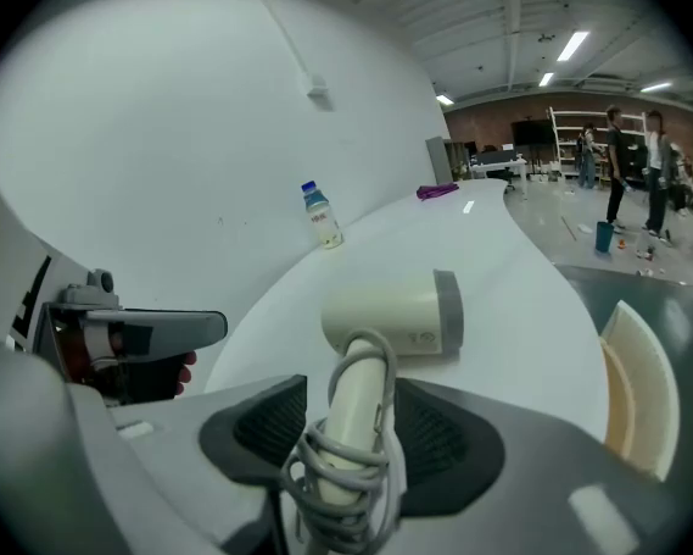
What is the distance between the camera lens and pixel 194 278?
388 millimetres

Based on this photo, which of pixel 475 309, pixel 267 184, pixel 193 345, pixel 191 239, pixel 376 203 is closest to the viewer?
pixel 193 345

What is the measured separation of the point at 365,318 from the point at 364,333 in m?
0.01

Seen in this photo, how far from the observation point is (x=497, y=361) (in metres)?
0.12

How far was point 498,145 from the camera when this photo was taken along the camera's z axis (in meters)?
3.45

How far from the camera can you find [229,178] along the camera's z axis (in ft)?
1.39

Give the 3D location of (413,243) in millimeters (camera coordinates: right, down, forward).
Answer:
(142, -73, 375)

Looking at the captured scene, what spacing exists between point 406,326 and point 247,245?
490mm

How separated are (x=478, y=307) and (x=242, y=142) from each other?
0.67 metres

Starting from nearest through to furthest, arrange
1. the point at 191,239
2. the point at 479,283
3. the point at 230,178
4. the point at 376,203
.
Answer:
the point at 479,283 < the point at 191,239 < the point at 230,178 < the point at 376,203

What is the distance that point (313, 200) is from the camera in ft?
1.60

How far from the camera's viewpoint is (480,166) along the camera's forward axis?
293.3cm

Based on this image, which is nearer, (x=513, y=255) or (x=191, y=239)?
(x=513, y=255)

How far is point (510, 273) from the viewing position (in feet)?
0.64

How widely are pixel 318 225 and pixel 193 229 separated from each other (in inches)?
13.18

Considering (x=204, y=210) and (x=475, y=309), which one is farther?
(x=204, y=210)

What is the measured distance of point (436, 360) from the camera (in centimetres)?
15.2

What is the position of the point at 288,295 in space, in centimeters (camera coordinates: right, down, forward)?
(-12.8, 3.9, 38.9)

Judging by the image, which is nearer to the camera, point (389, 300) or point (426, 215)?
point (389, 300)

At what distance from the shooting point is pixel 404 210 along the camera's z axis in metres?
0.62

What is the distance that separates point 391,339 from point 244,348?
0.27m

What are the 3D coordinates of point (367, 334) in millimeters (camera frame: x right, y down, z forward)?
(16, 44, 137)

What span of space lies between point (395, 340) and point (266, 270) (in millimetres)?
475
